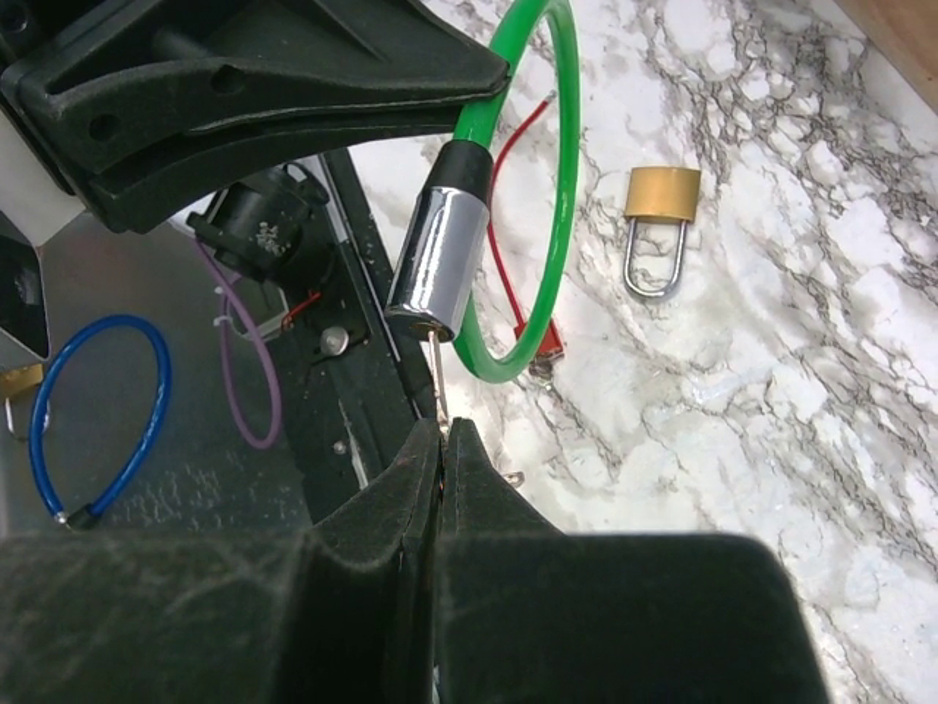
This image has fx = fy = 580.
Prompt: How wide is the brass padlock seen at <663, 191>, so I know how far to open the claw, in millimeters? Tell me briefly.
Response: The width of the brass padlock seen at <663, 191> is 46 millimeters.

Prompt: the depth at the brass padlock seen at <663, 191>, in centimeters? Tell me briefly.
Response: The brass padlock seen at <663, 191> sits 47 centimeters from the camera.

